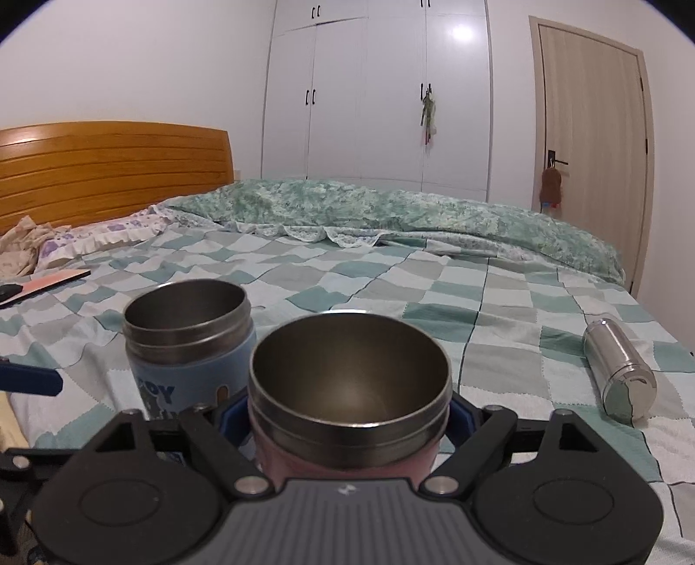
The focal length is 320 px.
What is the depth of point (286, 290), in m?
0.536
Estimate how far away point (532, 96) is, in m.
1.506
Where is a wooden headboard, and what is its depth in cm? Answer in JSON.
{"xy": [109, 174], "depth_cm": 113.9}
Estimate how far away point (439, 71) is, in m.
1.675
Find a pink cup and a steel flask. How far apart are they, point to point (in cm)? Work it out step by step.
Pink cup: at (348, 391), depth ≈ 14.3 cm
Steel flask: at (619, 374), depth ≈ 22.3 cm
Offset across the image ≈ 25.9 cm
Depth offset = 22.3 - 14.3 = 8.0 cm
Distance = sqrt(offset across the image^2 + depth offset^2) = sqrt(25.9^2 + 8.0^2) = 27.1 cm
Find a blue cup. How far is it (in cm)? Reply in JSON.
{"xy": [187, 343], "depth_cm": 14.2}
